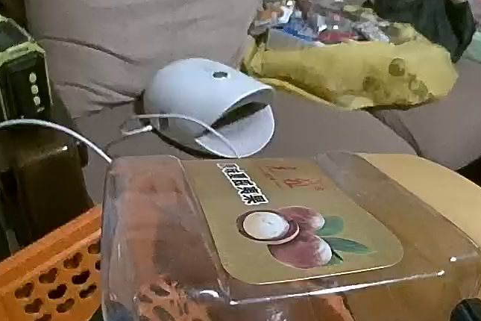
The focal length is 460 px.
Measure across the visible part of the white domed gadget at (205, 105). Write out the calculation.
True size ≈ 22.2 cm
Opposite edges: (144, 90), (274, 122)
Apparent size = √((274 − 144)² + (122 − 90)²) = 134 px
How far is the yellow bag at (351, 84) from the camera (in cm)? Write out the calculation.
True size ≈ 13.4 cm
Opposite edges: (346, 42), (354, 110)
Apparent size = √((354 − 346)² + (110 − 42)²) = 68 px
Distance = focal length × true size ÷ apparent size = 460 × 13.4 ÷ 68 = 90.6 cm
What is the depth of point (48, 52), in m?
0.69
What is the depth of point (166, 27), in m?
0.81
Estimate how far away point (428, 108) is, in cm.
91.6
